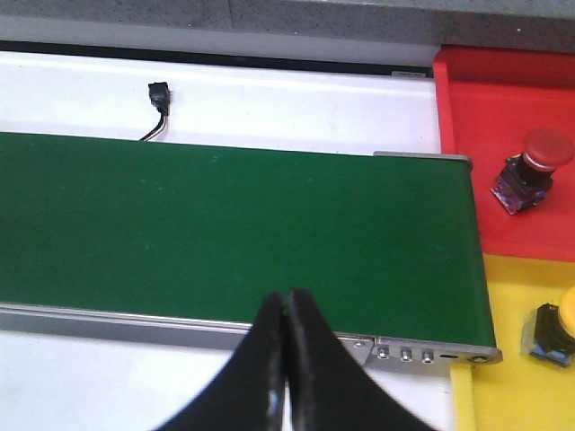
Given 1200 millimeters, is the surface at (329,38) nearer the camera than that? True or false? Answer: True.
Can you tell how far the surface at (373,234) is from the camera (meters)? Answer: 0.324
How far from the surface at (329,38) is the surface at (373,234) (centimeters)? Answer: 25.9
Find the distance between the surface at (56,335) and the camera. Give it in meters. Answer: 0.356
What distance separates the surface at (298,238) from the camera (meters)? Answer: 0.324
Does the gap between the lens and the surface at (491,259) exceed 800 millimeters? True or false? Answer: False.
